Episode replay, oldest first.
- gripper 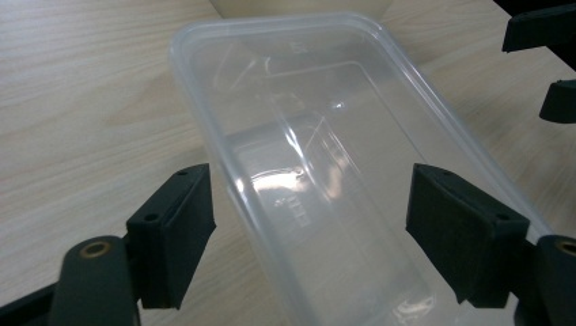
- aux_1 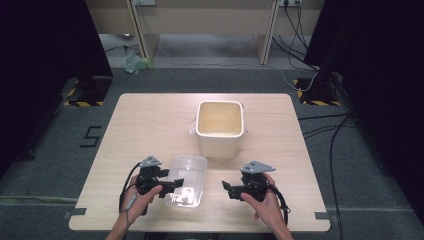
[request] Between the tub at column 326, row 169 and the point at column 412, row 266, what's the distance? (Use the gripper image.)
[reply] About 7.6 cm
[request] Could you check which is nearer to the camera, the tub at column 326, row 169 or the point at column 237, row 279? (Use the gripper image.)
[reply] The point at column 237, row 279
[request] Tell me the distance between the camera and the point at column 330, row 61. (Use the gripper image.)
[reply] About 23.8 cm
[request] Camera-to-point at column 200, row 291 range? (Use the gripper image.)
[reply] About 13.2 cm
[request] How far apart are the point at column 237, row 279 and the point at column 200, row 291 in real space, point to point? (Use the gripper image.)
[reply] About 1.7 cm
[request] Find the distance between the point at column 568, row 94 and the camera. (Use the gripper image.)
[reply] About 14.7 cm
